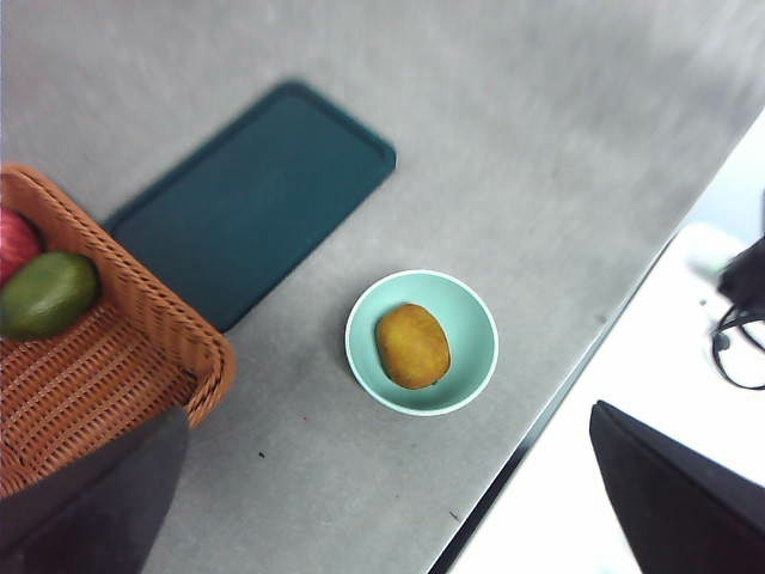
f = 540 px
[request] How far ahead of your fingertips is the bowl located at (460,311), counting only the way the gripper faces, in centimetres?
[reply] around 32.1 centimetres
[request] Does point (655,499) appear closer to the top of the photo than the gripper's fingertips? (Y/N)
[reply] N
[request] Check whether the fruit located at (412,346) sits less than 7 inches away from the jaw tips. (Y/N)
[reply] N
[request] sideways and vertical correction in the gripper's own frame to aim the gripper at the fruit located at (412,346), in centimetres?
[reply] 1.6 centimetres to the right, then 12.6 centimetres down
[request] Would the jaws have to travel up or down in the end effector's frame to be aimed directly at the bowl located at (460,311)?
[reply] down
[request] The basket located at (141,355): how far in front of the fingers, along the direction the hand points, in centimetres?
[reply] around 30.0 centimetres
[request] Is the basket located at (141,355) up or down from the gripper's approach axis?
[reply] down
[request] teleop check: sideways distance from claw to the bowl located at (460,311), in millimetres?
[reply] 58 millimetres to the right
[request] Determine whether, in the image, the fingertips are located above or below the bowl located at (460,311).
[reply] below
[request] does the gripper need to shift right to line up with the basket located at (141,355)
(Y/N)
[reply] N
